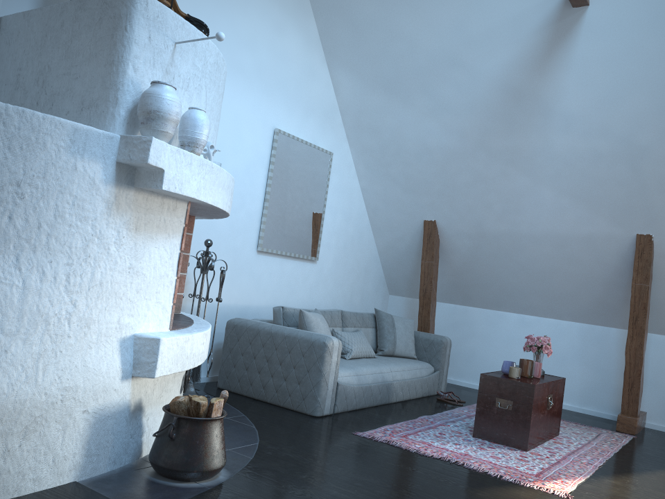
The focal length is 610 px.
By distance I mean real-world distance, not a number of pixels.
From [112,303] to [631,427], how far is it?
496cm

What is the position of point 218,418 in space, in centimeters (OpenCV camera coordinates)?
(-56, 84, 305)

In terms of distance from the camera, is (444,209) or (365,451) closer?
(365,451)

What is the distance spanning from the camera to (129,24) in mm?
2950

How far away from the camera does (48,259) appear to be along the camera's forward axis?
269 cm

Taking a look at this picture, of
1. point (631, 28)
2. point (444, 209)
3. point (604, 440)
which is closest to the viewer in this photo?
point (631, 28)

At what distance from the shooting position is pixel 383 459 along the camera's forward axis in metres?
3.80

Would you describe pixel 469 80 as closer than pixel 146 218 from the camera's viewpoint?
No

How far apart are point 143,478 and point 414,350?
13.0 feet

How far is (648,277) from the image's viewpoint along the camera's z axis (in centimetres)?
571

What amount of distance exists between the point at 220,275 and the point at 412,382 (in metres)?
2.21

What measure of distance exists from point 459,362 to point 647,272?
2.49 metres

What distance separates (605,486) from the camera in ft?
12.7

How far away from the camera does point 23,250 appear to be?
2.62 meters

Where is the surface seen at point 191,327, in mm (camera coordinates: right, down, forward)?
(-839, 465, 3663)

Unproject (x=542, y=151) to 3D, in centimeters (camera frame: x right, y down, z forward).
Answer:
(199, -92, 579)

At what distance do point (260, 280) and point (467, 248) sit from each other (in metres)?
2.45

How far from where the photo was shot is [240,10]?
17.8 feet

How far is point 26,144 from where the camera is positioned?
8.55 feet

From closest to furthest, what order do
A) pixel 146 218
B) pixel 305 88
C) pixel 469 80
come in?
pixel 146 218, pixel 469 80, pixel 305 88

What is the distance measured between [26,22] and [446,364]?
495cm

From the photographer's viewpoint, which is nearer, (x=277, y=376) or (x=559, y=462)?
(x=559, y=462)

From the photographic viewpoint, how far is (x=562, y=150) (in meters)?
5.68
